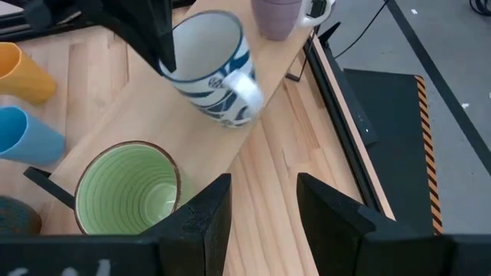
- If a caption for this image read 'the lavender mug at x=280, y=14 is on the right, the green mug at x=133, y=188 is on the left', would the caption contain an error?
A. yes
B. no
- B. no
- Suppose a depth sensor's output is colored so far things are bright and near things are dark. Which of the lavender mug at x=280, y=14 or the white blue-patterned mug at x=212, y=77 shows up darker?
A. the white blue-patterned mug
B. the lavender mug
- A. the white blue-patterned mug
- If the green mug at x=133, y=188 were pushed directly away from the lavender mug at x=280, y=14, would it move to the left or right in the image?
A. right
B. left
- B. left
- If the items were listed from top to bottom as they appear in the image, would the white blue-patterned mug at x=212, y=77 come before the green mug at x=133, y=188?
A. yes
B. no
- A. yes
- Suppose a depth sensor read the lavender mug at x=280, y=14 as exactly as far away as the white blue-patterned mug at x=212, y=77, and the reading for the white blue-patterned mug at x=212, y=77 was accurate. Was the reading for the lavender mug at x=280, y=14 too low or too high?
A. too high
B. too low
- B. too low
